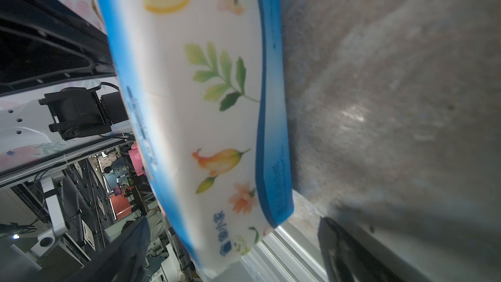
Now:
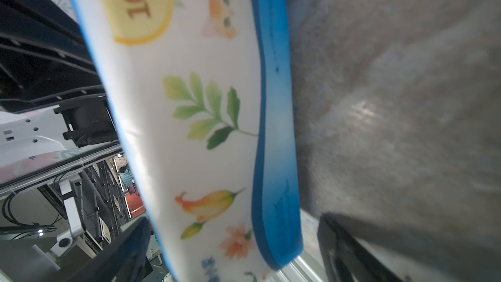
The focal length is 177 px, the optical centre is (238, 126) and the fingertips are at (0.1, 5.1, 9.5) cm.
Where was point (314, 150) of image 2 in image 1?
[296, 125]
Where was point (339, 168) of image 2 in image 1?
[317, 138]
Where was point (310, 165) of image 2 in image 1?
[293, 140]
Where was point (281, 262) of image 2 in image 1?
[278, 220]
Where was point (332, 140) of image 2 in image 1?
[311, 113]
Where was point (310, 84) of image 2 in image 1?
[292, 64]
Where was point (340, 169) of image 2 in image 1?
[317, 139]
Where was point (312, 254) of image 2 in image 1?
[300, 230]
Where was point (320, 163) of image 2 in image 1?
[301, 136]
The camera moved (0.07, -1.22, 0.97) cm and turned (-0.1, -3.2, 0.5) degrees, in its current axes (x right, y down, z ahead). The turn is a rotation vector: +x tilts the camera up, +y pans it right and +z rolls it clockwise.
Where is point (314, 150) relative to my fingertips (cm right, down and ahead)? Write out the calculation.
Match in image 1: (296, 125)
Lens distortion: small
Corrected for the turn = (296, 125) rotated by (0.1, 3.2, -0.5) degrees = (307, 124)
Parallax in y = 124 - 150 = -26 px
Pixels from centre = 124 - 126 = -2 px
Depth = (focal length * move down - pixels from centre * move ahead) / parallax = (177 * (-1.22) - (-2) * 0.97) / (-26) = (-215.94 - (-1.94)) / (-26) = -214 / (-26) = 8.2 cm
Right of the camera = (x - centre x) * depth / focal length = (314 - 238) * 8.2 / 177 = 3.5 cm
Down from the camera = (y - centre y) * depth / focal length = (150 - 126) * 8.2 / 177 = 1.1 cm
From the fingertips = (right, down, depth) - fingertips = (3.5, 1.1, 8.2) - (0.1, 5.1, 9.5) = (3.4, -4.0, -1.3) cm
Is that point where the fingertips would close? no
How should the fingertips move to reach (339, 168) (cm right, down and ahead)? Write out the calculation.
Match in image 1: (317, 138)
Lens distortion: small
Corrected for the turn = (317, 138) rotated by (0.1, 3.2, -0.5) degrees = (329, 137)
Parallax in y = 137 - 168 = -31 px
Pixels from centre = 137 - 126 = 11 px
Depth = (focal length * move down - pixels from centre * move ahead) / parallax = (177 * (-1.22) - 11 * 0.97) / (-31) = (-215.94 - 10.67) / (-31) = -226.61 / (-31) = 7.3 cm
Right of the camera = (x - centre x) * depth / focal length = (339 - 238) * 7.3 / 177 = 4.2 cm
Down from the camera = (y - centre y) * depth / focal length = (168 - 126) * 7.3 / 177 = 1.7 cm
From the fingertips = (right, down, depth) - fingertips = (4.2, 1.7, 7.3) - (0.1, 5.1, 9.5) = (4.1, -3.4, -2.2) cm
Is that point where the fingertips would close? no
